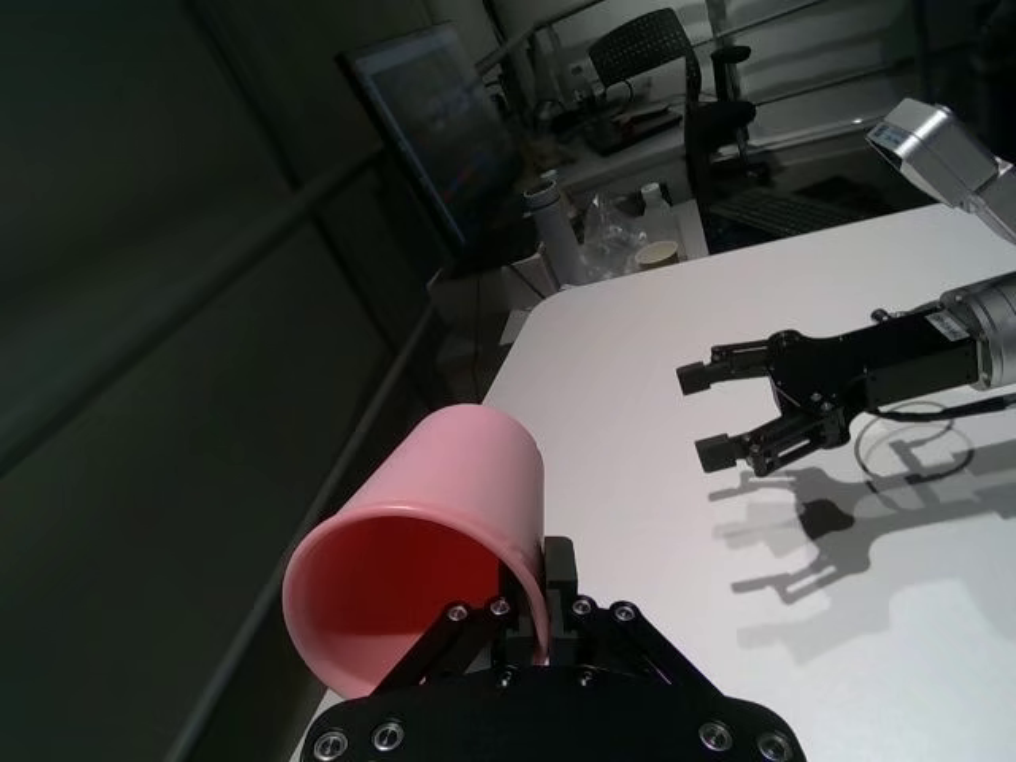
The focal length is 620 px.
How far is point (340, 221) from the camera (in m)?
1.449
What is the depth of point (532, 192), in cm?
117.1
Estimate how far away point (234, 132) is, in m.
1.190
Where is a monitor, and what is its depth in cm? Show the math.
Location: (418, 83)
Edge pixels: (393, 40), (497, 213)
Size in pixels = √((497 - 393)² + (213 - 40)²) = 202 px
Physical size ≈ 36.0 cm
Distance from the camera = focal length · physical size / size in pixels = 620 · 36.0 / 202 = 110.5 cm
